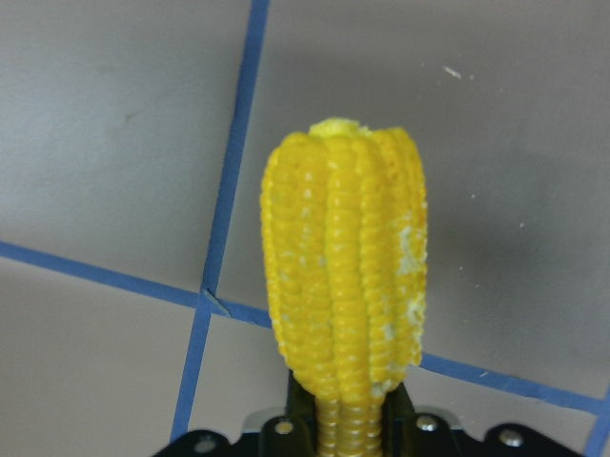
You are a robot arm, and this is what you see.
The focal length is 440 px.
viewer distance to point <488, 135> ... 9.1in
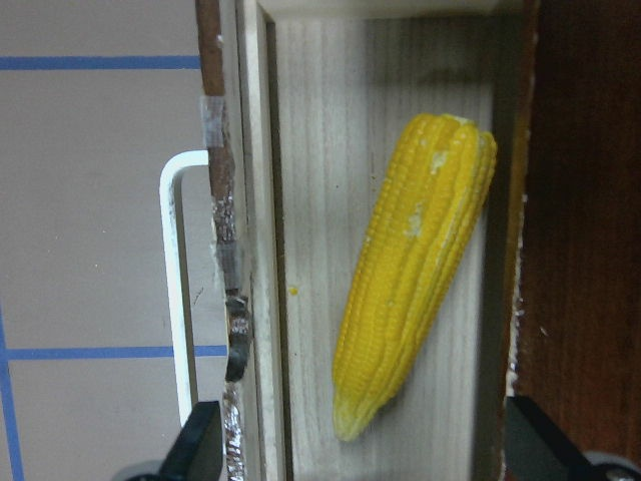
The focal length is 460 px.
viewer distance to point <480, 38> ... 9.8in
